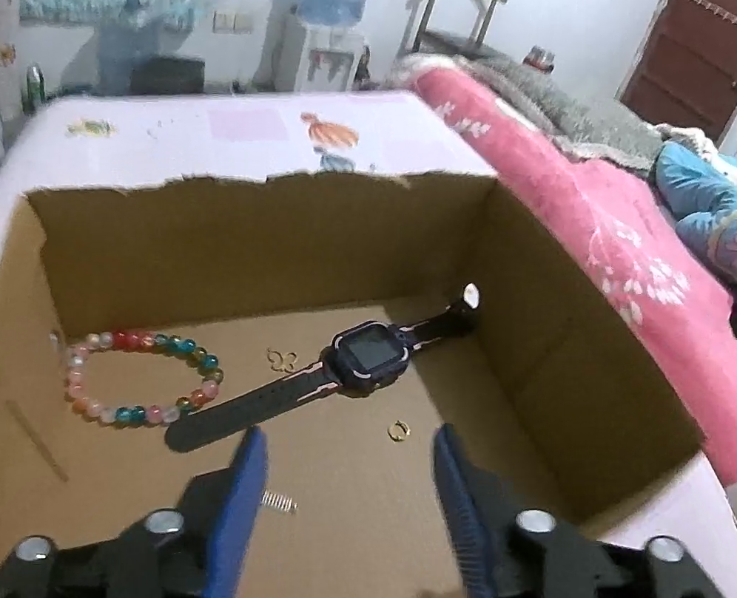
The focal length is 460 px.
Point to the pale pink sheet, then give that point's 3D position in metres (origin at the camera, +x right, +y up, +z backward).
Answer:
[215,129], at (-0.179, 0.203, -0.495)

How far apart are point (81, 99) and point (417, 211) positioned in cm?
50.6

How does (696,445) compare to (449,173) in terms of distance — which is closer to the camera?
(696,445)

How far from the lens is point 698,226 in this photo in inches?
22.32

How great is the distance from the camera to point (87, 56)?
4.609 feet

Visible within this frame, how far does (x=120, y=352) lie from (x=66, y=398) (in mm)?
46

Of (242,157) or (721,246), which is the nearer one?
(242,157)

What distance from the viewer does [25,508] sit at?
0.128 metres

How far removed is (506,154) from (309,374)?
0.444 metres

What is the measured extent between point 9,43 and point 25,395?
1.773 m

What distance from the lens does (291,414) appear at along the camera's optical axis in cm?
25.9

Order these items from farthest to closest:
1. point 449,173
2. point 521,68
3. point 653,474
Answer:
point 521,68, point 449,173, point 653,474

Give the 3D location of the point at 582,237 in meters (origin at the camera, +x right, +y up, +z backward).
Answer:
(0.241, 0.072, -0.472)

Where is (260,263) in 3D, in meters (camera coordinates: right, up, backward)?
(-0.065, 0.022, -0.272)

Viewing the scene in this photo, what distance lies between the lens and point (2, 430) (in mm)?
125

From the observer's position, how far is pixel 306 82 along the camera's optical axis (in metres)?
1.731

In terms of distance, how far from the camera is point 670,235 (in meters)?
0.593

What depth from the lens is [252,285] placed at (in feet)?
0.928

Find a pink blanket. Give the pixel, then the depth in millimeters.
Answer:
(585,203), 508 millimeters
